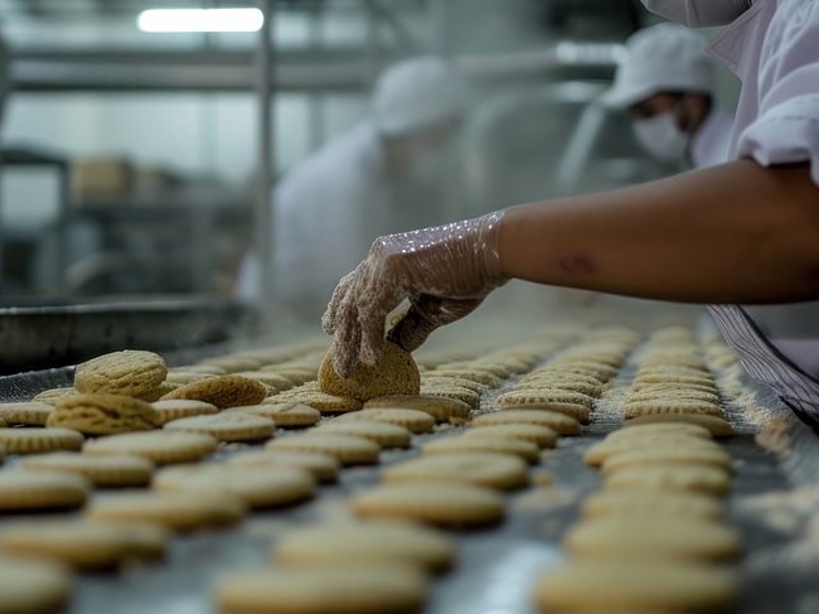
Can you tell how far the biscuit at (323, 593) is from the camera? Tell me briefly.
The estimated depth of the biscuit at (323, 593) from the camera is 56.0 centimeters.
